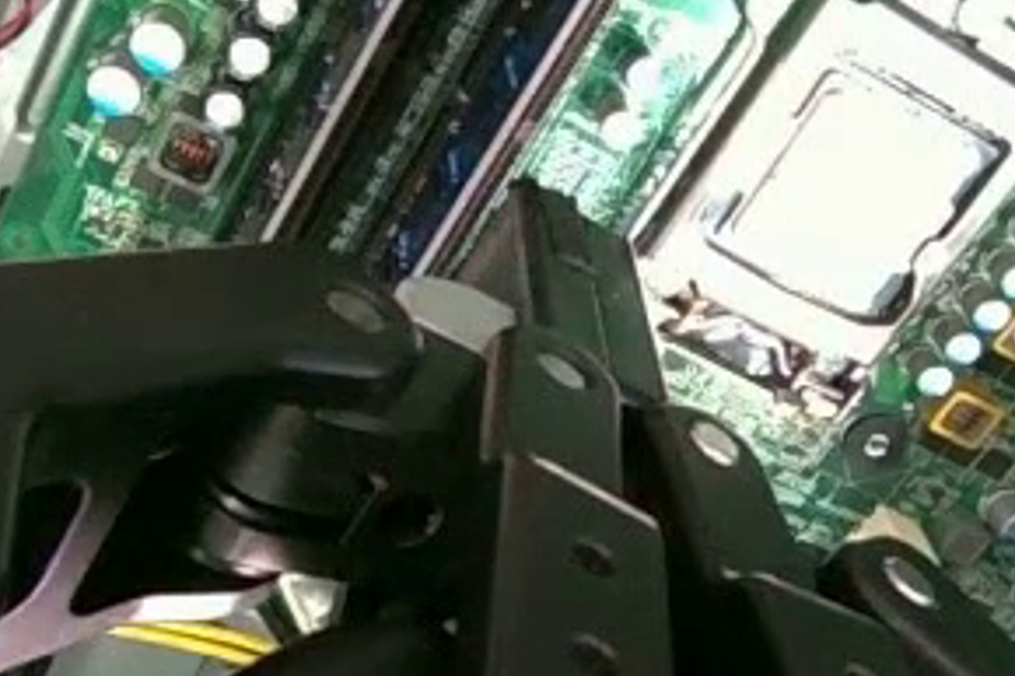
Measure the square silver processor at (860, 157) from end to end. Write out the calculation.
Real size ≈ 5.5 cm
Edge pixels: (739, 317), (953, 36)
Size in the image = √((953 - 739)² + (317 - 36)²) = 353 px
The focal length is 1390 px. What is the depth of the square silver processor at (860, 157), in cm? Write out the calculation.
Distance = focal length · real size / size in the image = 1390 · 5.5 / 353 = 21.7 cm
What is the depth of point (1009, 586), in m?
0.273
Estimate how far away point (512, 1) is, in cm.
20.5
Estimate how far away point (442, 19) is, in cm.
20.5
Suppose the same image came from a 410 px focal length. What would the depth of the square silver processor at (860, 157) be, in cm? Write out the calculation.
Distance = focal length · real size / size in the image = 410 · 5.5 / 353 = 6.4 cm
